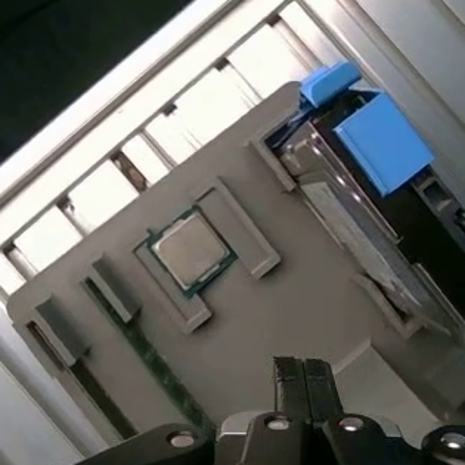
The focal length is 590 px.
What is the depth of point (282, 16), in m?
0.338
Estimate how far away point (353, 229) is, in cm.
23.4
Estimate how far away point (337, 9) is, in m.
0.339
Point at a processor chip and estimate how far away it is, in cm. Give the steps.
Location: (191, 248)
Opposite edges: (170, 225), (212, 276)
Size in the image = sqrt((212 - 170)^2 + (276 - 225)^2) = 66 px
Actual size: about 3.6 cm
Distance from the camera = focal length * actual size / size in the image = 590 * 3.6 / 66 = 32.2 cm
